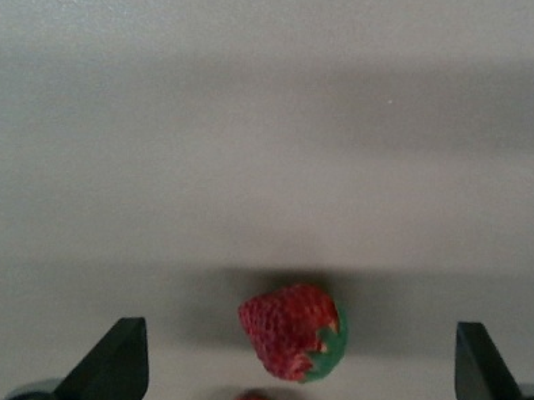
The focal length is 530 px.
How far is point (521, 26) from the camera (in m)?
0.168
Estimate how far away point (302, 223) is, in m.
0.184
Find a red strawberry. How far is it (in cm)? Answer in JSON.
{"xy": [293, 324], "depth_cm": 17.5}
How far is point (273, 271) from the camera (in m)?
0.189
